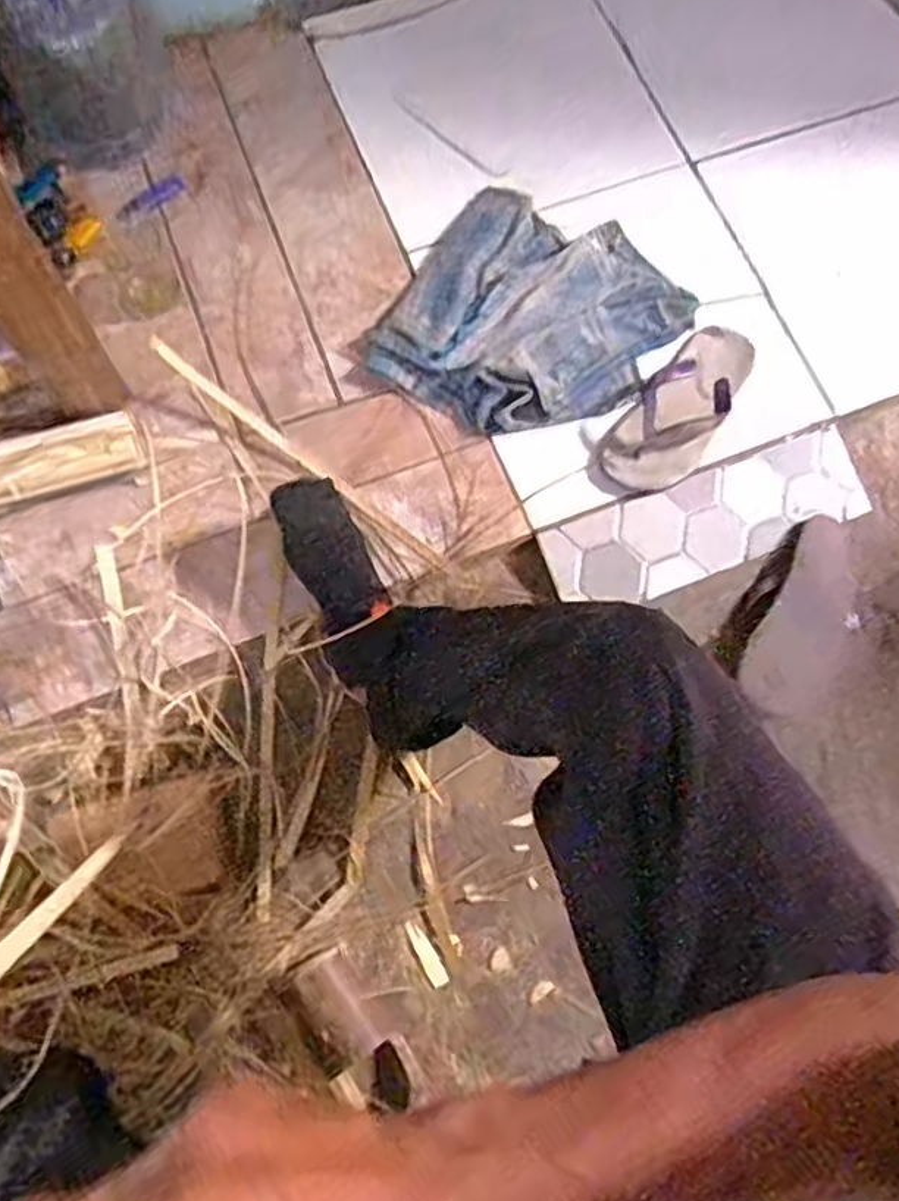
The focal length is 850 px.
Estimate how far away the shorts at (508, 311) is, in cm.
101.3
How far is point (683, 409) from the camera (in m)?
0.977
